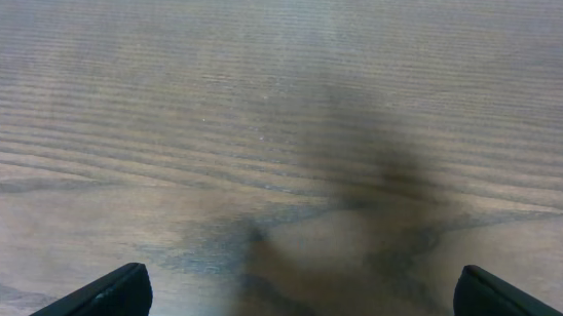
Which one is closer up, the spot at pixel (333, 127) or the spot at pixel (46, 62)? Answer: The spot at pixel (333, 127).
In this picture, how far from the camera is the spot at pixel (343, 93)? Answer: 215 mm.
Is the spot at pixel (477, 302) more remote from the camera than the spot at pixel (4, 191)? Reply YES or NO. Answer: NO.
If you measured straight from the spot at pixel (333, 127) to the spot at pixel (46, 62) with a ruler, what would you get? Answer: 206 mm.
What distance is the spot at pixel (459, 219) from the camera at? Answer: 174 mm.
